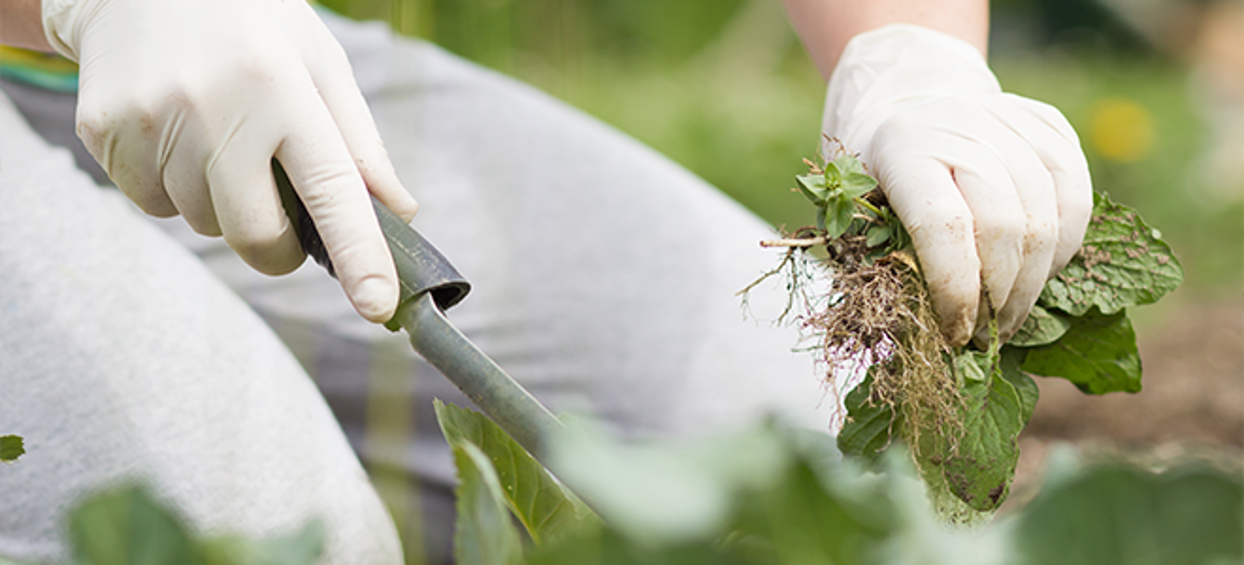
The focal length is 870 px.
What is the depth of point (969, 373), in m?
0.430
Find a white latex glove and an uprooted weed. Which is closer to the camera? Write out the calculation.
White latex glove: pixel (962, 172), depth: about 45.8 cm
Uprooted weed: pixel (871, 326), depth: about 41.5 cm
Depths: 41.5 < 45.8
Answer: uprooted weed
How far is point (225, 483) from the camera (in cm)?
49.8
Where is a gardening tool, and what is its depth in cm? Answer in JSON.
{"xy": [430, 321], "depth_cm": 37.3}
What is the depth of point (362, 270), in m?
0.438
